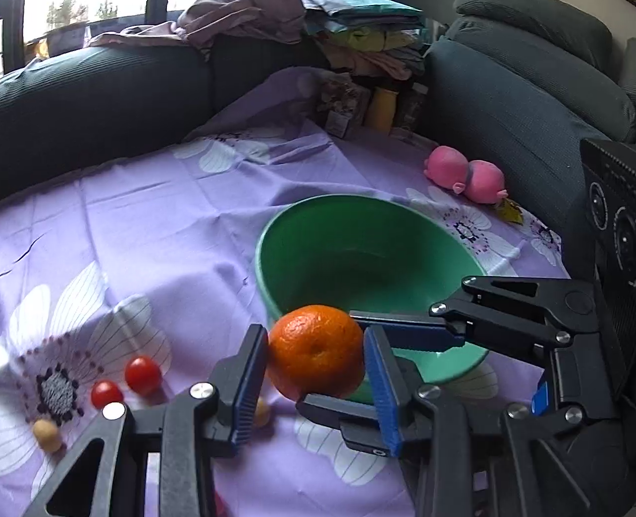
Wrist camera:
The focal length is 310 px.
Q: If I'm looking through this camera, how far away is the spot at pixel (439, 248)? In cm, please. Leave out the unit.
A: 30.8
Q: how far away is the dimpled orange mandarin seen at (315, 353) from the camera in this shot
In cm, please. Leave out the unit.
A: 11.3
Q: Quick one: how much further out is the smooth round green plastic bowl seen at (344, 251) than the spot at pixel (488, 288)? In cm, please. Leave out the unit.
A: 20.3
Q: From where the camera sits, does the purple flowered cotton cloth seen at (160, 210) lie nearer than the spot at pixel (545, 133)? Return a boolean.
A: True
